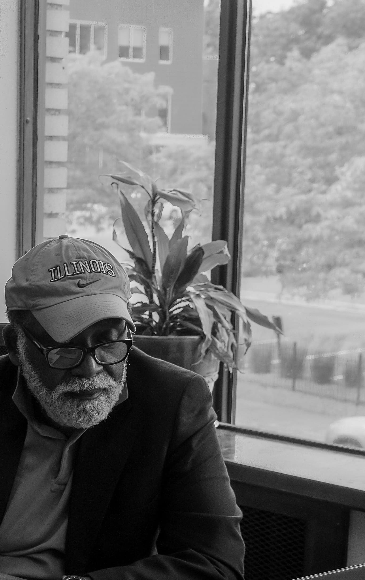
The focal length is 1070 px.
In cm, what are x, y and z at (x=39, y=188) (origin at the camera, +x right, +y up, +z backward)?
(-44, 31, -333)

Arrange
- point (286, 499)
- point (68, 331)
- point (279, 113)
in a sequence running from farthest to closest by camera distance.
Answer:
point (279, 113) → point (286, 499) → point (68, 331)

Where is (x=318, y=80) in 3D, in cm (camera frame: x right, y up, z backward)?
(38, 58, -308)

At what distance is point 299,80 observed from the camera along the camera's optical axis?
123 inches

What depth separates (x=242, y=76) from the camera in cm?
326

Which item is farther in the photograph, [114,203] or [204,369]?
[114,203]

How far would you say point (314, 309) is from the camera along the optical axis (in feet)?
10.2

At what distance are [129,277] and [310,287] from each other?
2.18 feet

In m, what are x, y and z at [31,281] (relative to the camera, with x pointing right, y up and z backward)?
(-0.27, 0.02, -1.95)

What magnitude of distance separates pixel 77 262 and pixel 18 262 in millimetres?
139

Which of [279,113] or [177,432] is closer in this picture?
[177,432]

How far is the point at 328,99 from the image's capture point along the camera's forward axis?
306 centimetres

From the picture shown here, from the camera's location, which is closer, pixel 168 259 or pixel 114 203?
pixel 168 259

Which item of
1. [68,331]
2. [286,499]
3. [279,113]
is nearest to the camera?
[68,331]

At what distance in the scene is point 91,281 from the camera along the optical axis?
193 cm

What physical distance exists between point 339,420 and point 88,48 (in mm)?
1386

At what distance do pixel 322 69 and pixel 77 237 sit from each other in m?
1.29

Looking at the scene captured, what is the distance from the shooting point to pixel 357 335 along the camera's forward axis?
302 cm

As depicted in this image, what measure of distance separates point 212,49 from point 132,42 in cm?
28

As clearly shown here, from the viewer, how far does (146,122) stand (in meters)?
3.40

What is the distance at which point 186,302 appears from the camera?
2.96 metres

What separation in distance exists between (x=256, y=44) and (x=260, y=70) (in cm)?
8

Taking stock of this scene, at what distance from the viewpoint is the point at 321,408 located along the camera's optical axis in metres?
3.10
